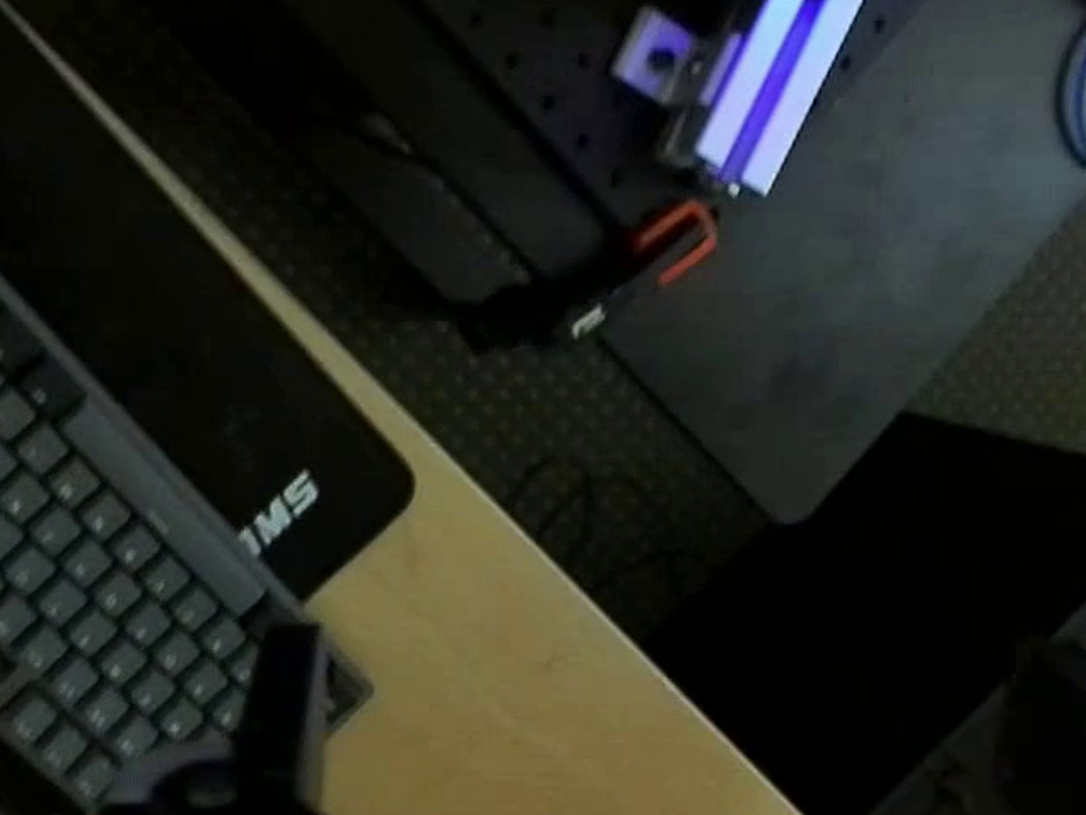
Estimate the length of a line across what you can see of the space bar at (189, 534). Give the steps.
Physical size ~ 11.2 cm
Endpoints: (73, 418), (257, 602)
Apparent size = sqrt((257 - 73)**2 + (602 - 418)**2) = 260 px
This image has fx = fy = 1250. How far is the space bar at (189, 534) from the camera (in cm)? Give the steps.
Depth = focal length * physical size / apparent size = 1250 * 11.2 / 260 = 53.8 cm
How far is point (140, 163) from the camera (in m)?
0.534
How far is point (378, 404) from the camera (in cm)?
58.6
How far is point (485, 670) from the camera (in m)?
0.635
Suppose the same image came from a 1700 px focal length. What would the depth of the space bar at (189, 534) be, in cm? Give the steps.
Depth = focal length * physical size / apparent size = 1700 * 11.2 / 260 = 73.2 cm
